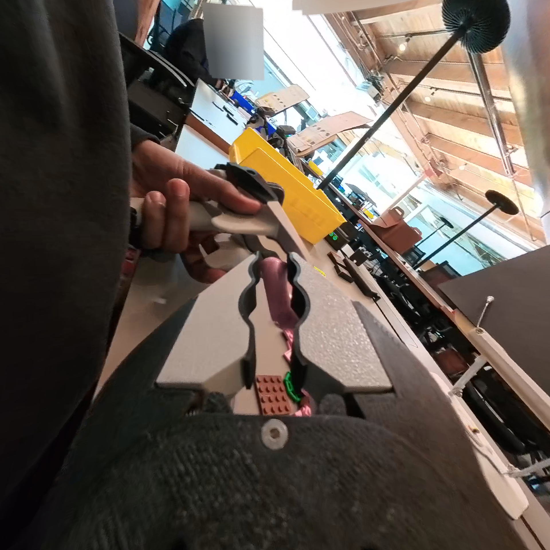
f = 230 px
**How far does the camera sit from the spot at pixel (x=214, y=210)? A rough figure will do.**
Around 19 cm

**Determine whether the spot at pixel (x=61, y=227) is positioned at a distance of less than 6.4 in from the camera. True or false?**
True

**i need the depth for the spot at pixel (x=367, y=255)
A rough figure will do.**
Around 81 cm

